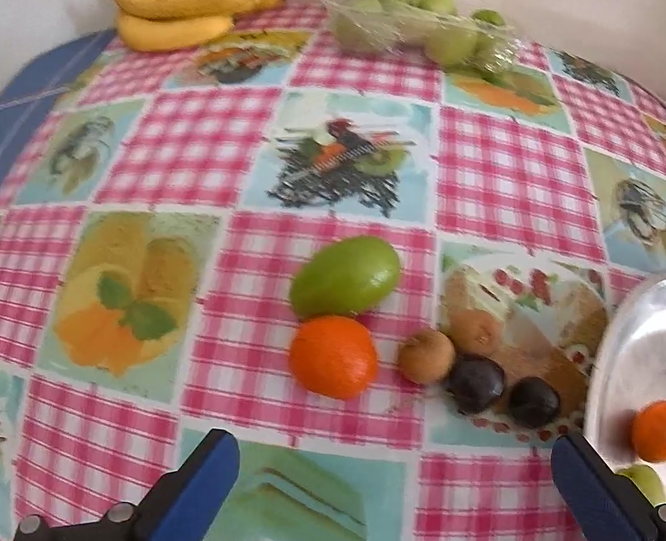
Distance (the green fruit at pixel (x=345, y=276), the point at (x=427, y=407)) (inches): 3
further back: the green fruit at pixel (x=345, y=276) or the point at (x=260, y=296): point at (x=260, y=296)
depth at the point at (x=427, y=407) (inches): 7
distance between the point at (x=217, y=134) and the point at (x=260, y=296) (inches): 6
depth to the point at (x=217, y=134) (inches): 10
